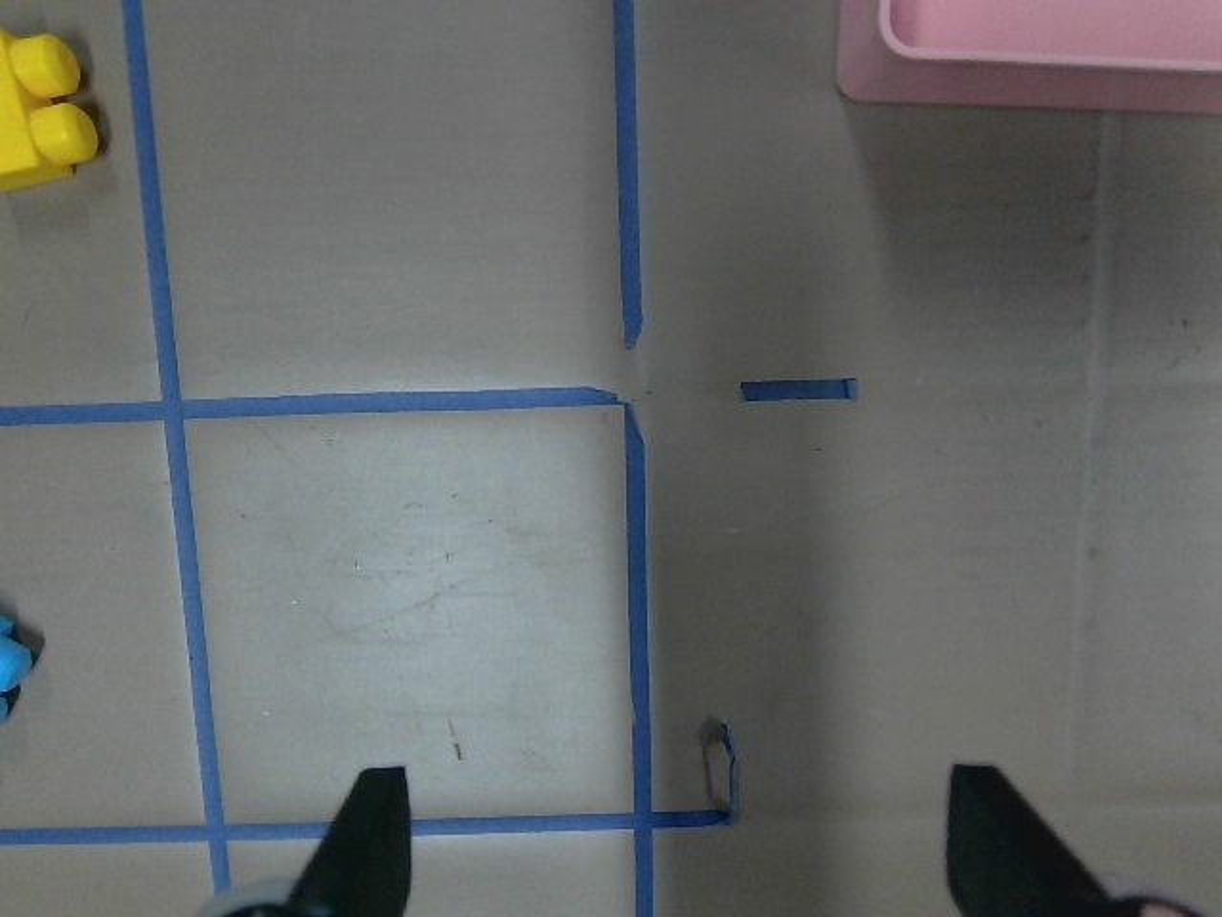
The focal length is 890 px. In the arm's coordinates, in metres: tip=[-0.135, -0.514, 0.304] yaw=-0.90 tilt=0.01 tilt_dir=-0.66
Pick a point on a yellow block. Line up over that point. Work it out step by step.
Yellow block: at (39, 107)
Going straight down, the gripper lands at: (635, 506)
Error right in the picture ≈ -0.280 m
Error up in the picture ≈ 0.201 m
Picture right, in the arm's axes = (cos(yaw), sin(yaw)) = (cos(-0.90), sin(-0.90)) = (0.622, -0.783)
Picture up, in the arm's axes = (-sin(yaw), cos(yaw)) = (0.783, 0.622)
Move = error right × picture right + error up × picture up = -0.280 × (0.622, -0.783) + 0.201 × (0.783, 0.622) = (-0.017, 0.344) m
Target = tip + move = (-0.135, -0.514) + (-0.017, 0.344) = (-0.152, -0.170) m
Distance to move = √((-0.017)² + 0.344²) = 0.344 m
Lined up to begin with (within 0.02 m)? 0.344 ≥ 0.02, so no
